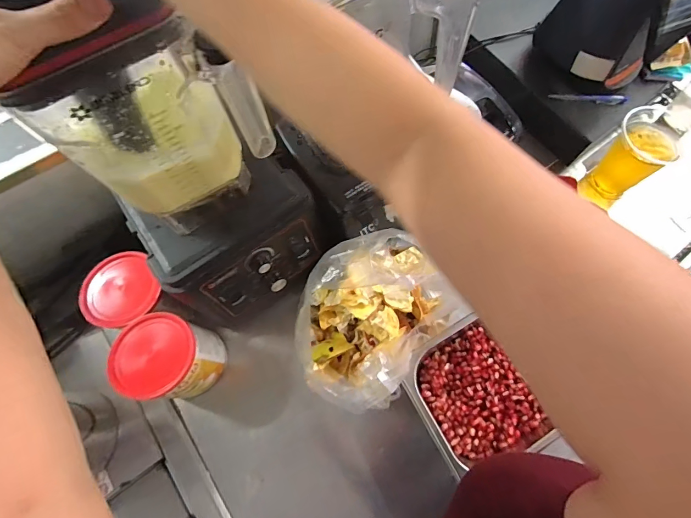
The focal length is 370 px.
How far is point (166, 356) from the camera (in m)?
0.467
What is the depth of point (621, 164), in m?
0.625
